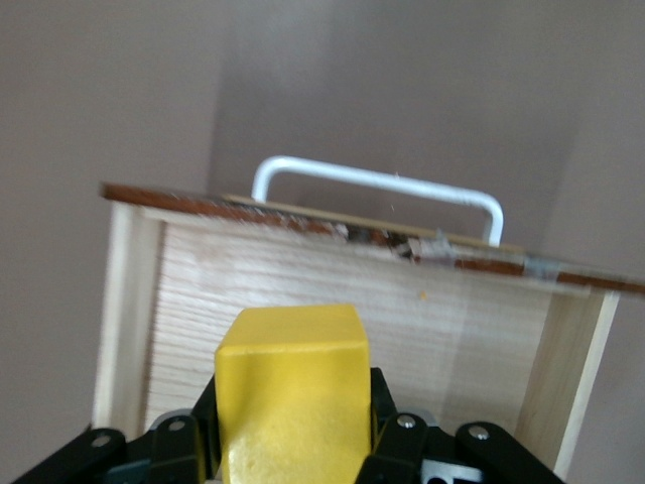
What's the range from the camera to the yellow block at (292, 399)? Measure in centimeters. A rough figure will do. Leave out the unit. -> 12
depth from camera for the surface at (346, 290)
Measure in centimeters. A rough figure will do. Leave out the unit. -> 29
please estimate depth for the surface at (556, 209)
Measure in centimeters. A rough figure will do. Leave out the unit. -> 40
